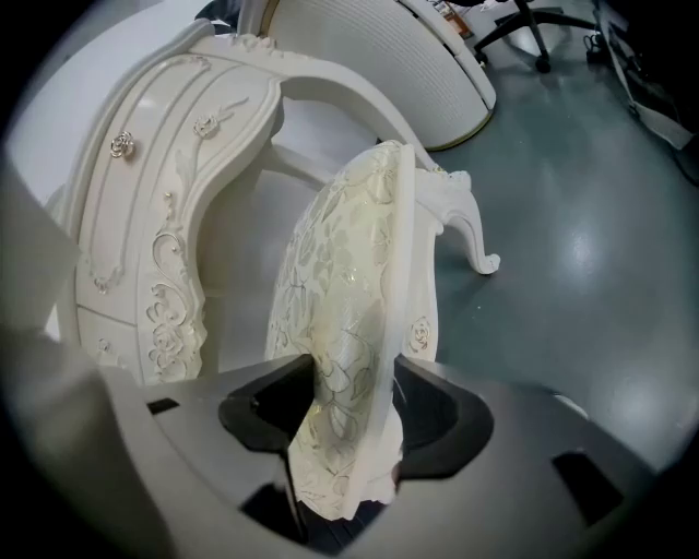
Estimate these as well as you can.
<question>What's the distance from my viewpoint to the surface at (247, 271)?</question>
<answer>49.8 cm</answer>
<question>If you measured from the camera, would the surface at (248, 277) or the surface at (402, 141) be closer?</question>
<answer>The surface at (402, 141)</answer>
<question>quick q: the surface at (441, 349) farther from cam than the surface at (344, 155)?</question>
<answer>No</answer>
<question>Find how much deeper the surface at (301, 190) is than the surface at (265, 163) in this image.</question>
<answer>13.2 cm</answer>
